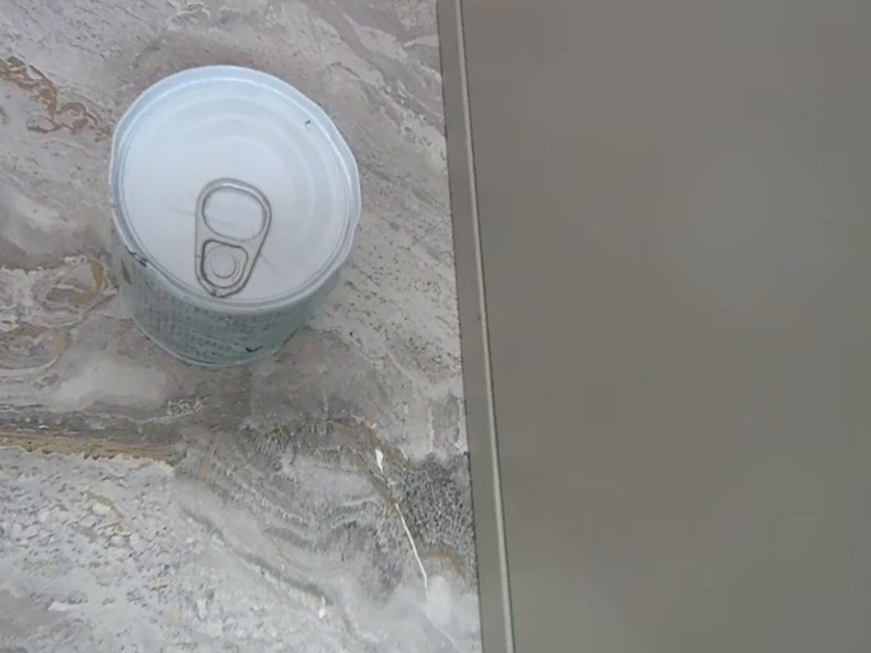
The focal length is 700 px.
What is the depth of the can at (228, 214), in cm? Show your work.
Real span ≈ 7.2 cm
Endpoints: (114, 221), (360, 208)
Span in the image = √((360 − 114)² + (221 − 208)²) = 246 px
Depth = focal length × real span / span in the image = 700 × 7.2 / 246 = 20.5 cm
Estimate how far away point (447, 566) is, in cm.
26.0
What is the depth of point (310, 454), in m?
0.255
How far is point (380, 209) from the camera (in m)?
0.292
